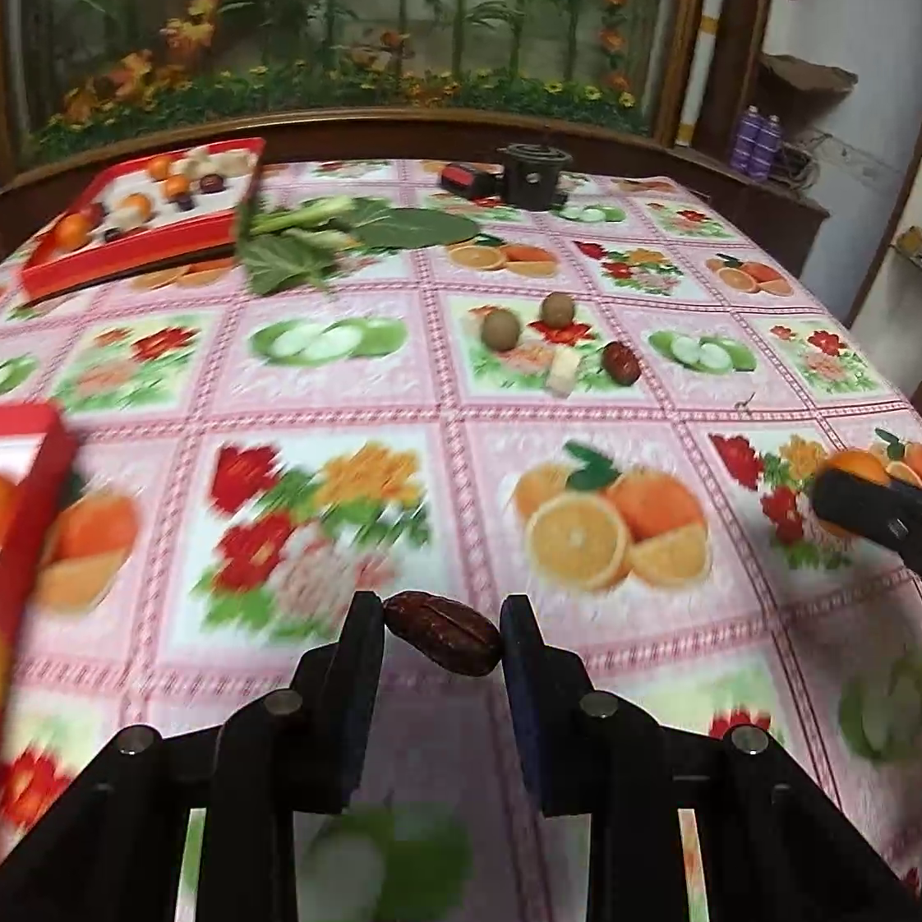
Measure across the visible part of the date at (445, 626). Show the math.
Real size ≈ 1.5 cm
Edges: (425, 656), (461, 603)
Apparent size = √((461 − 425)² + (656 − 603)²) = 64 px
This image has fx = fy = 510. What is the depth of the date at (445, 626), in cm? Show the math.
Depth = focal length × real size ÷ apparent size = 510 × 1.5 ÷ 64 = 12.0 cm
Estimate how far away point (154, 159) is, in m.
0.445
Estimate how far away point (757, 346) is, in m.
0.311
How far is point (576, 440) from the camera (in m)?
0.231
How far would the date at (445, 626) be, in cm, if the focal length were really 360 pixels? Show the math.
Depth = focal length × real size ÷ apparent size = 360 × 1.5 ÷ 64 = 8.4 cm
